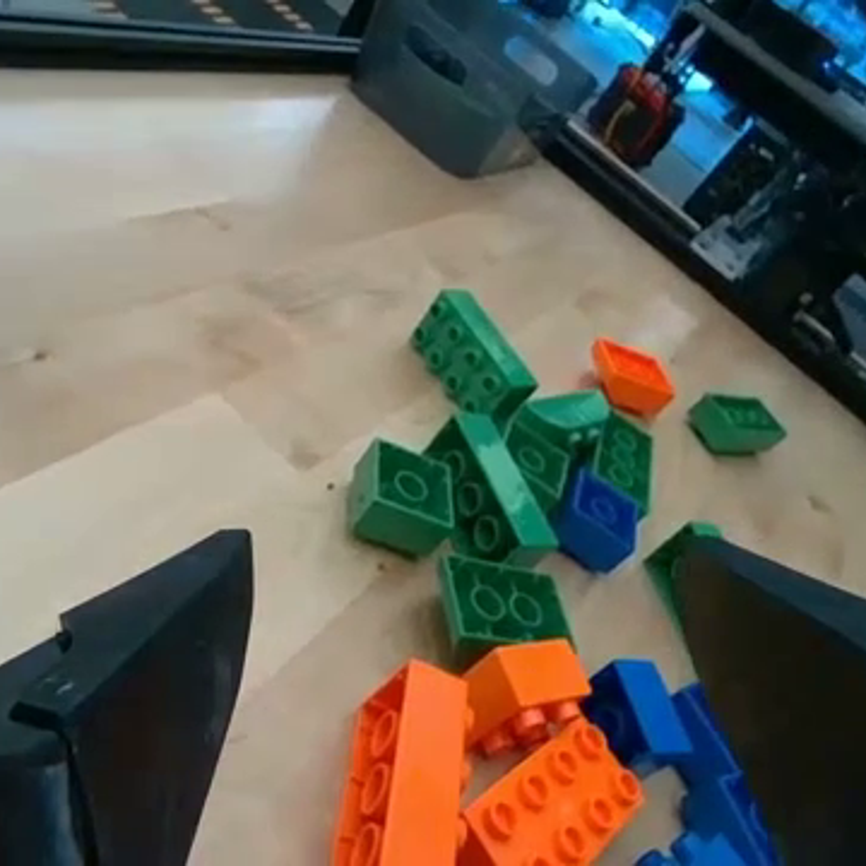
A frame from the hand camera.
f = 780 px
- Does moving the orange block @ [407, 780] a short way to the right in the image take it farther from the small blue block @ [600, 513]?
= no
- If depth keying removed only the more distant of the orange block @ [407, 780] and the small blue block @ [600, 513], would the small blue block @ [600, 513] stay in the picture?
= no
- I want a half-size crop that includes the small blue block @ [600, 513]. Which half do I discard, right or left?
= left
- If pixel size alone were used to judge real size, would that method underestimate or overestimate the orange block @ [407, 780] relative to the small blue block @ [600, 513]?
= overestimate
